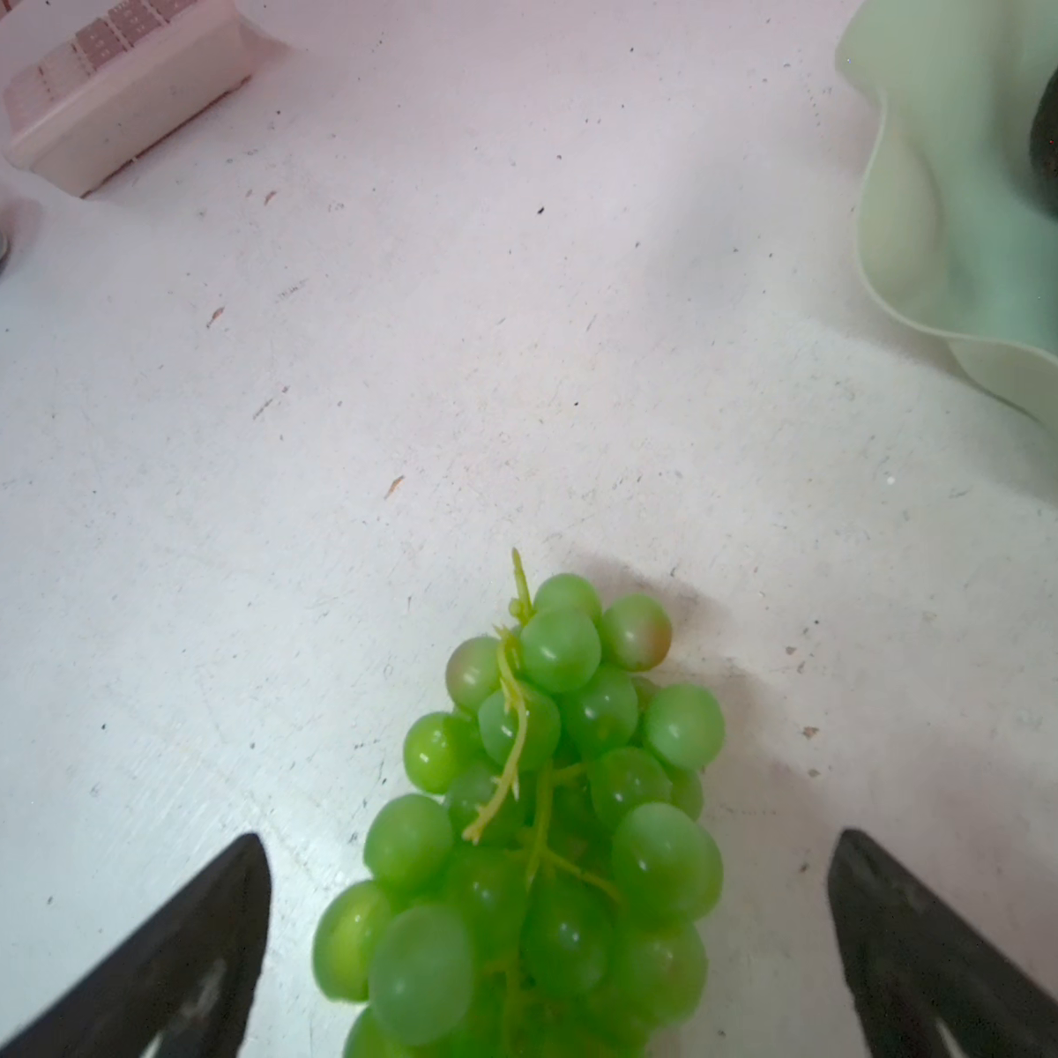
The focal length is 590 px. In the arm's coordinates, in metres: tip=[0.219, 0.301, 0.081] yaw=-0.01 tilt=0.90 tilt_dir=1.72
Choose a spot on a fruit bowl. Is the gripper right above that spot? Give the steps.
Fruit bowl: pixel (964, 82)
Spot straight below the gripper: (566, 850)
Gap right in the picture ≈ 0.128 m
Gap up in the picture ≈ 0.197 m
Picture right, in the arm's axes = (cos(yaw), sin(yaw)) = (cos(-0.01), sin(-0.01)) = (1.000, -0.010)
Picture up, in the arm's axes = (-sin(yaw), cos(yaw)) = (0.010, 1.000)
Move = gap right * picture right + gap up * picture up = 0.128 * (1.000, -0.010) + 0.197 * (0.010, 1.000) = (0.130, 0.196) m
Goal = tip + move = (0.219, 0.301) + (0.130, 0.196) = (0.349, 0.497) m
Distance to move = sqrt(0.130^2 + 0.196^2) = 0.235 m
Lined up (within 0.02 m)? 0.235 >= 0.02, so no
